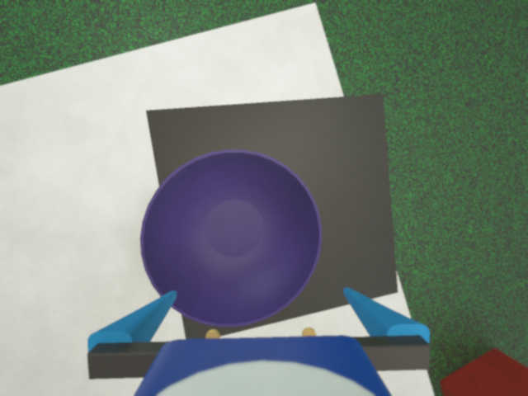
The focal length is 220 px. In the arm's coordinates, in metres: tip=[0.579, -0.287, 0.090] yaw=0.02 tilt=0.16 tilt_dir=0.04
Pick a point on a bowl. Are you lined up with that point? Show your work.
Bowl: at (231, 238)
Going straight down, the gripper lands at: (240, 230)
Gap right in the image ≈ -0.012 m
Gap up in the image ≈ -0.011 m
Image right, in the arm's axes = (cos(yaw), sin(yaw)) = (cos(0.02), sin(0.02)) = (1.000, 0.020)
Image up, in the arm's axes = (-sin(yaw), cos(yaw)) = (-0.020, 1.000)
Move = gap right × image right + gap up × image up = -0.012 × (1.000, 0.020) + (-0.011) × (-0.020, 1.000) = (-0.012, -0.011) m
Target = tip + move = (0.579, -0.287) + (-0.012, -0.011) = (0.567, -0.298) m
Distance to move = √((-0.012)² + (-0.011)²) = 0.016 m
Lined up (within 0.02 m)? 0.016 < 0.02, so yes
